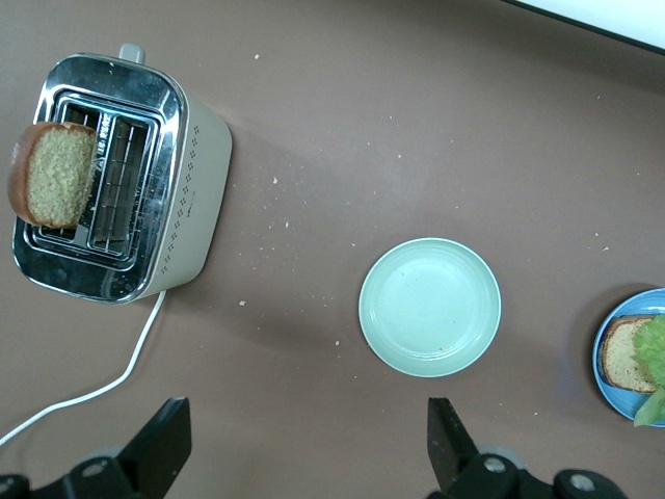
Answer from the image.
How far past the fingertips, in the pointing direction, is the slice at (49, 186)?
Around 9.1 inches to go.
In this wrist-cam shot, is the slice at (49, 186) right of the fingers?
No.
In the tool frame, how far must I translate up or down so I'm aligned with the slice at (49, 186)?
Move the gripper 4.2 inches up.
